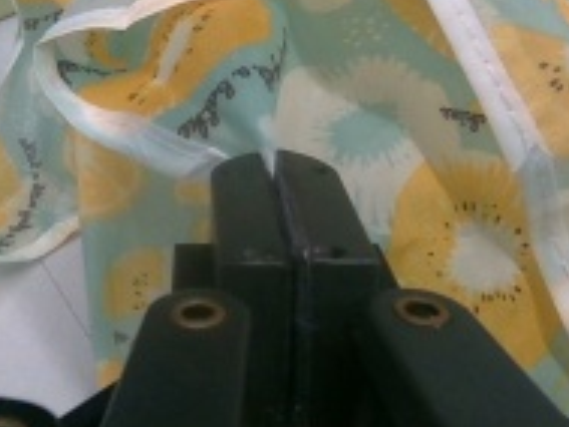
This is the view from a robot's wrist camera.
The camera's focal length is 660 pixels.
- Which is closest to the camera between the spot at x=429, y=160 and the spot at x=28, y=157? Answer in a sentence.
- Pretty sure it's the spot at x=429, y=160.
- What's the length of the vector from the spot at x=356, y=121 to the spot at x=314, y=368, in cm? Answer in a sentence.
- They're about 8.6cm apart.
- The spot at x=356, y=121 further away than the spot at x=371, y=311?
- Yes
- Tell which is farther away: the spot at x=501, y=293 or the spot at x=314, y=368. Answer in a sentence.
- It's the spot at x=501, y=293.
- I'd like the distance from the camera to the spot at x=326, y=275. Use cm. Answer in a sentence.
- I'd say 8.1cm.
